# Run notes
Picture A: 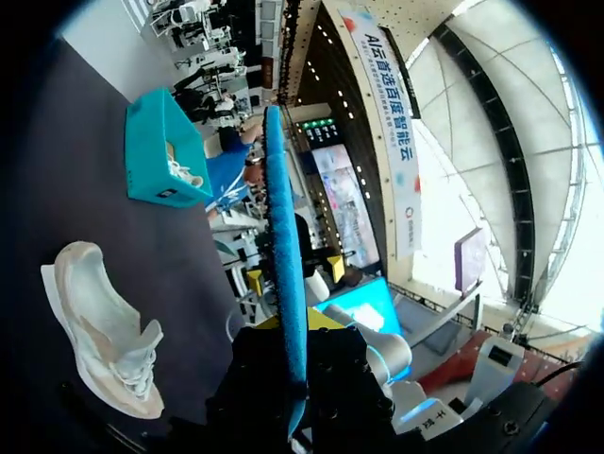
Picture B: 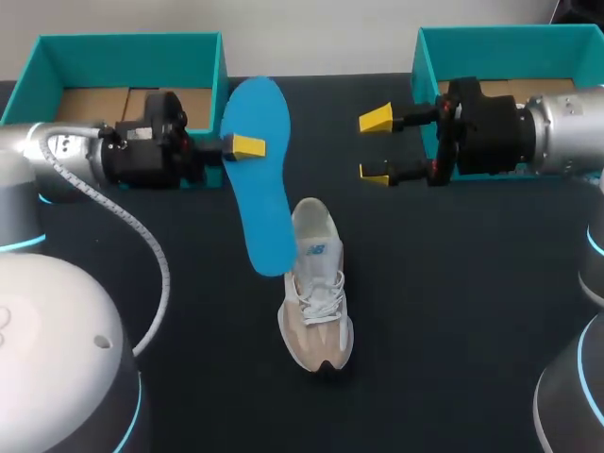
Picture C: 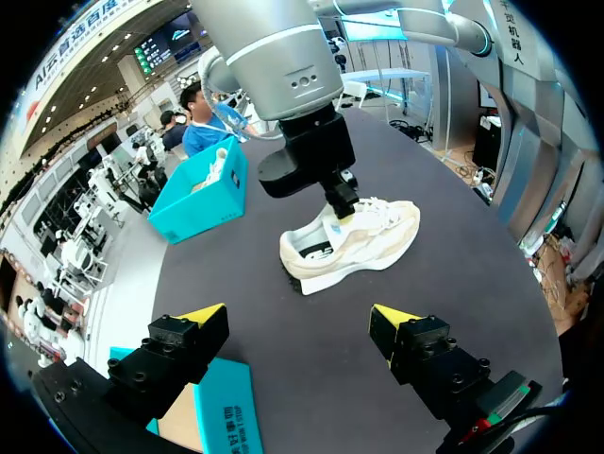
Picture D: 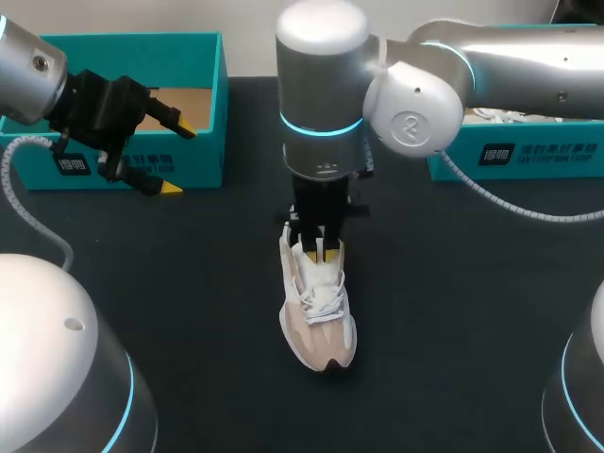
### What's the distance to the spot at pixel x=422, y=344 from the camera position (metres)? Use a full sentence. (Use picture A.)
The spot at pixel x=422, y=344 has a depth from the camera of 2.22 meters.

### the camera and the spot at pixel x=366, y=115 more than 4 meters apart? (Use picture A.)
Yes

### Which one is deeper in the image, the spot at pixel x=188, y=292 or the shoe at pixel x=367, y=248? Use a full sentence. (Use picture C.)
Of the shoe at pixel x=367, y=248 and the spot at pixel x=188, y=292, the one sitting further away is the spot at pixel x=188, y=292.

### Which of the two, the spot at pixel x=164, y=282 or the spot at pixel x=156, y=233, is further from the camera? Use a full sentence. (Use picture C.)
For the spot at pixel x=164, y=282 versus the spot at pixel x=156, y=233, the deeper object is the spot at pixel x=156, y=233.

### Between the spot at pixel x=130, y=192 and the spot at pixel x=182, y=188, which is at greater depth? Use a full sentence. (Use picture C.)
Of the spot at pixel x=130, y=192 and the spot at pixel x=182, y=188, the more distant from the viewpoint is the spot at pixel x=130, y=192.

